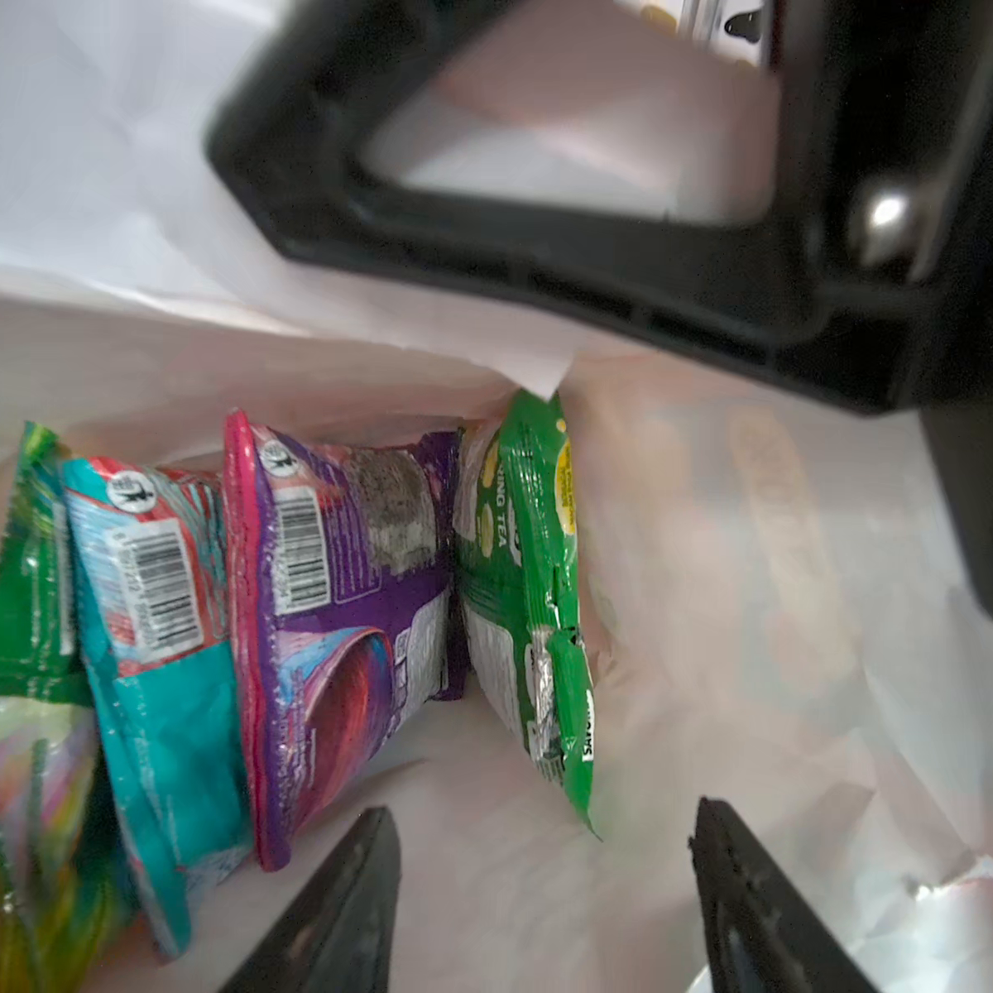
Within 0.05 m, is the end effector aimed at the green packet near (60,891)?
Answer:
nope
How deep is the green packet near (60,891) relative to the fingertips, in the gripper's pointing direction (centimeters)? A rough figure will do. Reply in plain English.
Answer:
Only counting the approach direction, the green packet near (60,891) is forward of the fingertip plane by 2 cm.
